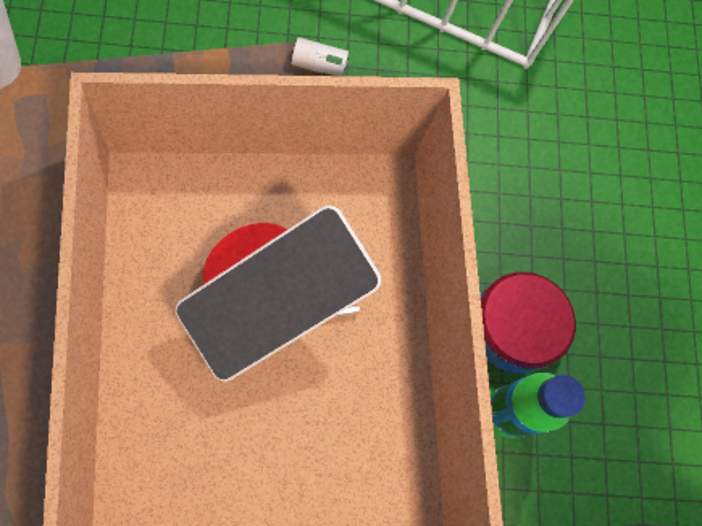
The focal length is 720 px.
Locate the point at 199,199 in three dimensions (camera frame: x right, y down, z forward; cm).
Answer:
(-13.7, -5.8, 64.5)

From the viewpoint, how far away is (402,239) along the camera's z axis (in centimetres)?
66.2

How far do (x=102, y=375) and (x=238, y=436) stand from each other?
0.409ft

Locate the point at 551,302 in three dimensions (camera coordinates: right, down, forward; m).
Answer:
(0.170, 0.034, 0.629)

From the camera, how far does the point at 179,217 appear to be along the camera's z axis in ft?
2.09

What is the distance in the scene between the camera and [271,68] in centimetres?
70.0

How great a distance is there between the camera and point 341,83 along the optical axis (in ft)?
1.86

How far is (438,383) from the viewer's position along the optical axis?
60.8 centimetres

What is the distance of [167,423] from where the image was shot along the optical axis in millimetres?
581

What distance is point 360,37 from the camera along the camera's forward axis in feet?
2.38

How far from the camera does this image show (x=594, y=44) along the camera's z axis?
76.1cm

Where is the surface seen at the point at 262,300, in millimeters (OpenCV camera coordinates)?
(-68, 29, 550)

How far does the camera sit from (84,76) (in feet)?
1.77
